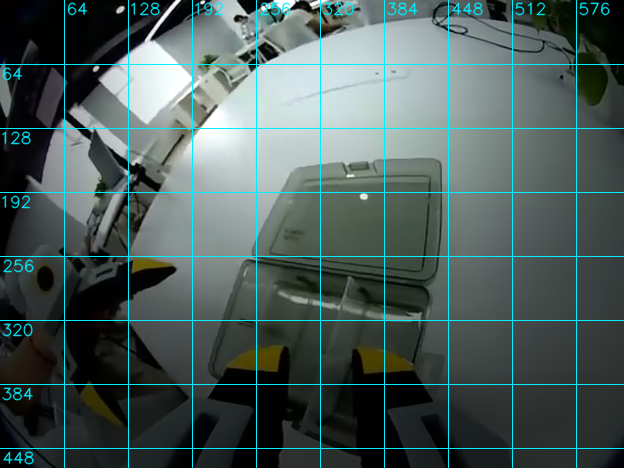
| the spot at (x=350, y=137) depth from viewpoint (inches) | 11.6 |
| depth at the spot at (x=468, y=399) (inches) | 4.1 |
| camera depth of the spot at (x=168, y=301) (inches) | 12.9 |
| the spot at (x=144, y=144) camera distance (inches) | 139.6 |
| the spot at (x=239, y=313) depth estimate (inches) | 7.7 |
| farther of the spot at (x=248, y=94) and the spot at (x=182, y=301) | spot at (x=248, y=94) |
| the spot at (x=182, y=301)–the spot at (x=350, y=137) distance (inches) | 13.4 |
